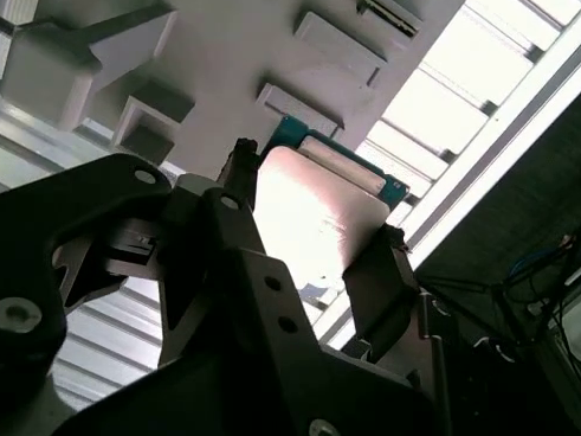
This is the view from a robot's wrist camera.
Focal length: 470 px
Q: How far is the spot at pixel (457,145) from where the picture was taken?
A: roughly 32.6 cm
Q: is the camera less than 20 cm away from the spot at pixel (317,57)
Reply YES or NO.
A: NO
Q: Determine whether the spot at pixel (159,428) is located at a distance greater than 2.5 cm from the camera. Reply YES or NO.
A: YES
Q: depth from camera for the spot at pixel (201,392)
A: roughly 6.8 cm
Q: So how far is the spot at pixel (425,5) from the spot at pixel (201,392)?
A: roughly 27.3 cm
Q: What's the distance from my viewpoint to the spot at pixel (75,184)?
A: roughly 9.3 cm
Q: quick q: the spot at pixel (527,315) under 60 cm from the cam? Reply YES or NO.
A: NO
Q: At what distance from the camera does the spot at pixel (425,5) appear?
A: roughly 27.8 cm
